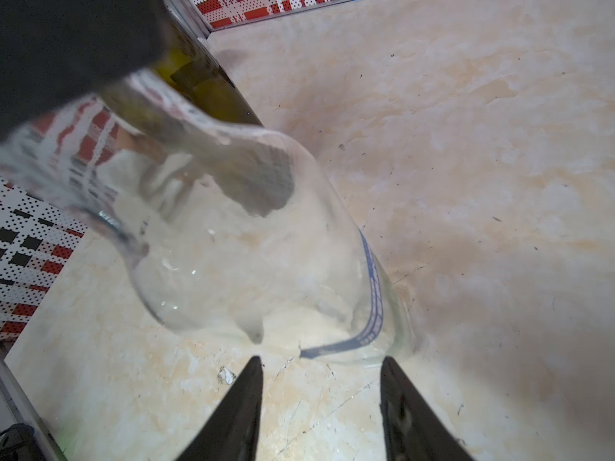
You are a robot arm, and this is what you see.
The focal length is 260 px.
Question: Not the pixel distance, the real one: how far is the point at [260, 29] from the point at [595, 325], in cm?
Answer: My estimate is 64.5 cm.

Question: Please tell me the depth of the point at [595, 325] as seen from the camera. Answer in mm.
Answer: 172 mm or so.

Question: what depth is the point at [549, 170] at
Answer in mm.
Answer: The camera is 218 mm from the point at [549, 170].

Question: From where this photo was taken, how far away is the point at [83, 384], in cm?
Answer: The camera is 34.7 cm from the point at [83, 384].

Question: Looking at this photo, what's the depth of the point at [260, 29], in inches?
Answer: About 20.8 in.

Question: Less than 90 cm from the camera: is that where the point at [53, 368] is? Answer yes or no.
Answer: Yes

